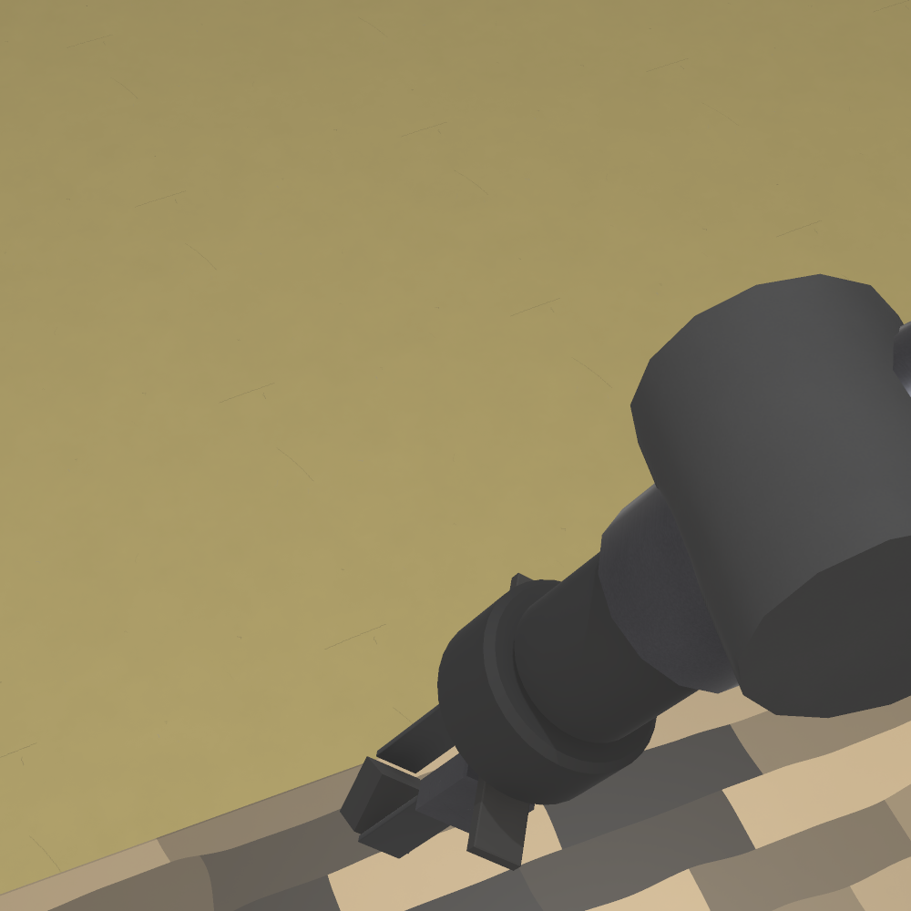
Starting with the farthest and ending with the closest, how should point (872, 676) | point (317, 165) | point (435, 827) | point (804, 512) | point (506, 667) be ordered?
point (317, 165)
point (435, 827)
point (506, 667)
point (872, 676)
point (804, 512)

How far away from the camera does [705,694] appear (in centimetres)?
95.2

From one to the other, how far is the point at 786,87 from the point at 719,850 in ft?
5.82

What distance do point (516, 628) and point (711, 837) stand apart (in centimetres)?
35.8

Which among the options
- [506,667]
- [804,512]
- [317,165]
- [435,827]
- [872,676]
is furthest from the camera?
[317,165]

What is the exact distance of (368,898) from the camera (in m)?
0.87

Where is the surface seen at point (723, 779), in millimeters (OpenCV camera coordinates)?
(149, 180, 917)

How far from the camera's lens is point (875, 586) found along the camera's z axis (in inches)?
17.79

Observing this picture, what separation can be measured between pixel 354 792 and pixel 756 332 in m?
0.31

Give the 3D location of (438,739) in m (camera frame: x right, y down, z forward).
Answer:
(-0.007, 0.118, 0.689)

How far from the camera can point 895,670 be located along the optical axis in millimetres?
492

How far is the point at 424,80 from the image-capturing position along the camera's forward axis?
2467 mm

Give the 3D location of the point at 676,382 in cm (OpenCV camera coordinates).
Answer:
(6.7, -2.2, 50.0)

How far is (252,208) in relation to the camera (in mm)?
2285

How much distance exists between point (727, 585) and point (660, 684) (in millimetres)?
85

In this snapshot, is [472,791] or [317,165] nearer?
[472,791]

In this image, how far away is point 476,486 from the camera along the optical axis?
1.96m

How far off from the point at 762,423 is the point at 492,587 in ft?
4.62

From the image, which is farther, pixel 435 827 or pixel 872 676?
pixel 435 827

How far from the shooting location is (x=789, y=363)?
478mm

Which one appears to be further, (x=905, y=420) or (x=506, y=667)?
(x=506, y=667)

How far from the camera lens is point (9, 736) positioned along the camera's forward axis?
5.734ft
